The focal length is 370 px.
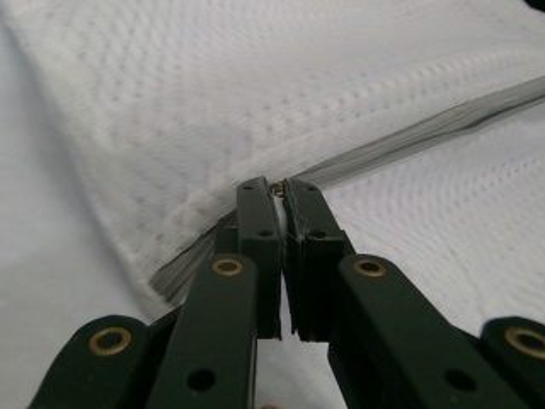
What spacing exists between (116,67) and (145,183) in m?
0.05

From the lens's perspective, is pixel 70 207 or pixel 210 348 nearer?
pixel 210 348

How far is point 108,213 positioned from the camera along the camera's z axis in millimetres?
98

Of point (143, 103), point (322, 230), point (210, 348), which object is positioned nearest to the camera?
point (210, 348)

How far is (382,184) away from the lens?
0.18m

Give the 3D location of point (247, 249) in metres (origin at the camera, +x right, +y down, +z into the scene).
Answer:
(-0.005, 0.010, 0.079)

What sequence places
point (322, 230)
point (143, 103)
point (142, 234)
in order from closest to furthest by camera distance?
point (322, 230) < point (142, 234) < point (143, 103)

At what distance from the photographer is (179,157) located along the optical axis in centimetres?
11.9

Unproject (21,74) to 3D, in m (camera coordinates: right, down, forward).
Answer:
(-0.091, -0.047, 0.125)

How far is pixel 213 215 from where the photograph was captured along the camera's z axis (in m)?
0.11

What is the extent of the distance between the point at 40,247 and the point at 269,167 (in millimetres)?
80

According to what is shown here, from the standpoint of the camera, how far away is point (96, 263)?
0.09 meters

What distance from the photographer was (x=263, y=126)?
0.478ft

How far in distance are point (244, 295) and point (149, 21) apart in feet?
0.49

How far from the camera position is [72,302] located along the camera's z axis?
9.2 centimetres

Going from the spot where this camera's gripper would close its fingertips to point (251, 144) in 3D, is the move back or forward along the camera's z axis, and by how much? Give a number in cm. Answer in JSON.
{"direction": "forward", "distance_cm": 2.3}

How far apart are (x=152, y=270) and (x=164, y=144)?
43 millimetres

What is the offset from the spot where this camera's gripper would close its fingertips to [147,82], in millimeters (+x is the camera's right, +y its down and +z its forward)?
(-45, -53, 19)

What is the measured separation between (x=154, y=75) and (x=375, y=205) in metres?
0.11

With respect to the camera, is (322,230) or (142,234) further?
(142,234)

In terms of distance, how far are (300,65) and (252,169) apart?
8.1cm

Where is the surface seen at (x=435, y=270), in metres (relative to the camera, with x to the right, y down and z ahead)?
(0.073, 0.030, 0.174)

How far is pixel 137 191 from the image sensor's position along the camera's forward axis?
4.10 inches

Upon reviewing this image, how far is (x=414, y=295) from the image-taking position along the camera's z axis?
6.5 cm

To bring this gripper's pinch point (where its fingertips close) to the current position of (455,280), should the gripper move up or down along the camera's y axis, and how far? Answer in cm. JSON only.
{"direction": "down", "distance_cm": 2.7}

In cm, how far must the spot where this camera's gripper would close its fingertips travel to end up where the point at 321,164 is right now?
5.5
